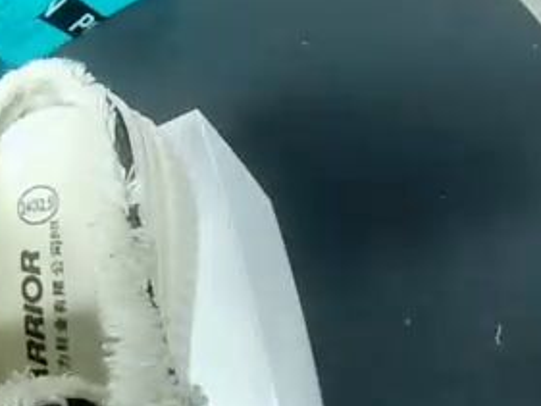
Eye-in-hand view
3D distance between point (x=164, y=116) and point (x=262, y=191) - 0.143 meters.
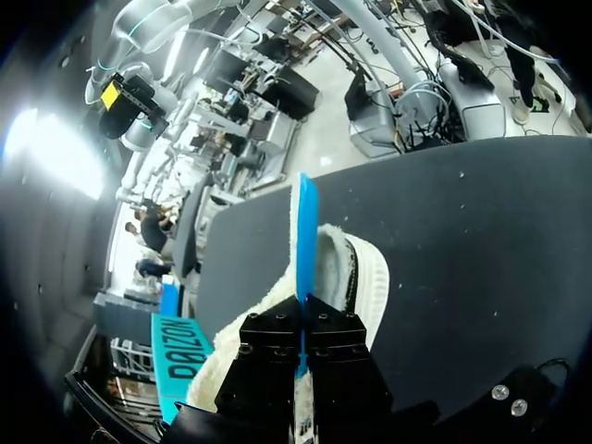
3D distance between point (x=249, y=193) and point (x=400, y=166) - 2.220 meters.
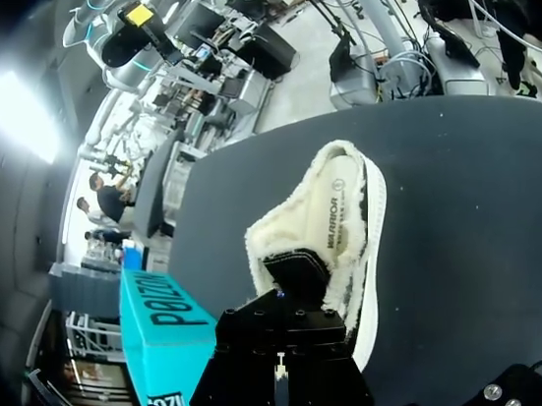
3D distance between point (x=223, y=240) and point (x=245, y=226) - 0.068 meters.
